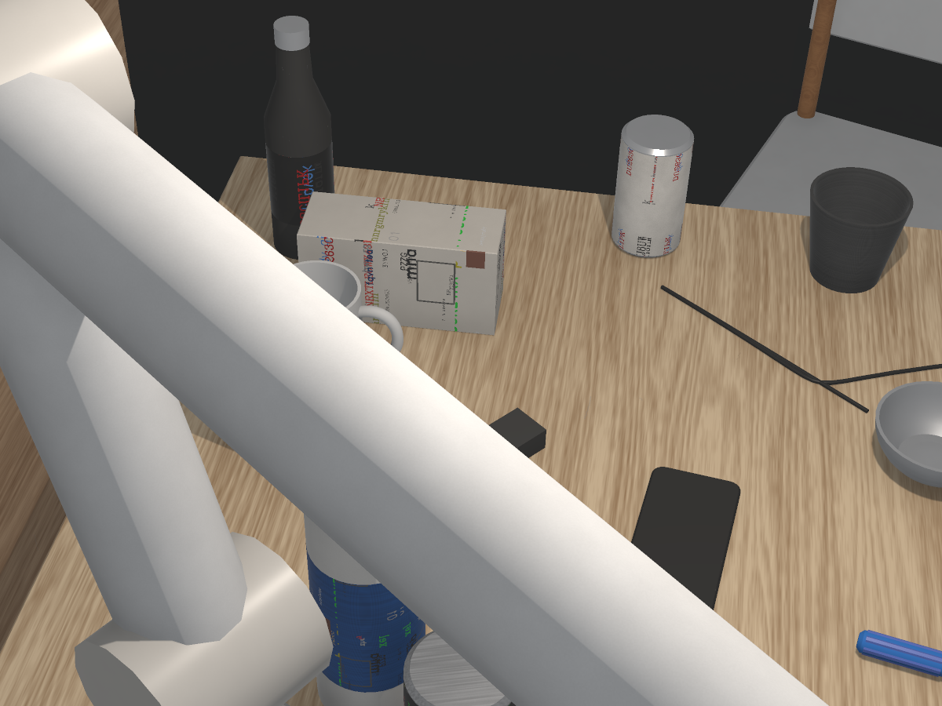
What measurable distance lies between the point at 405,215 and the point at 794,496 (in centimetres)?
41.1

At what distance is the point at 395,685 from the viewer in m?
1.020

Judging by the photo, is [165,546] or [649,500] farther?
[649,500]

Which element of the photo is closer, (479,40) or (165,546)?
(165,546)

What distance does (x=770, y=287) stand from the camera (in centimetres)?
141.5

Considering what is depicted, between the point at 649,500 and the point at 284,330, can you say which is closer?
the point at 284,330

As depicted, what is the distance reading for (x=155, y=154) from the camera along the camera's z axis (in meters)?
0.692

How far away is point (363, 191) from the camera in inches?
59.78

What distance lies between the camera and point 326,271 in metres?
1.293

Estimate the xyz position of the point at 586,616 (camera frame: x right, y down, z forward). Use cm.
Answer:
(4.3, 9.7, 56.2)

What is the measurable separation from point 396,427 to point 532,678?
111 mm

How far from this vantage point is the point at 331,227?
4.327 ft

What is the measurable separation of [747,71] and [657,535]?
2425 millimetres

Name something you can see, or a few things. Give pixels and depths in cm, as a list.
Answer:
- bottle (295,135): 134.1 cm
- can (651,185): 138.6 cm

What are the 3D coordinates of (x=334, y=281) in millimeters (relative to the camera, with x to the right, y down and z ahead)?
(-116, -61, 1298)

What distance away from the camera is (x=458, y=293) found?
1329 mm

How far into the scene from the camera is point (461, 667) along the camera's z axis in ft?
3.111

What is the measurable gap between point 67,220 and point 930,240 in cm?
102.1
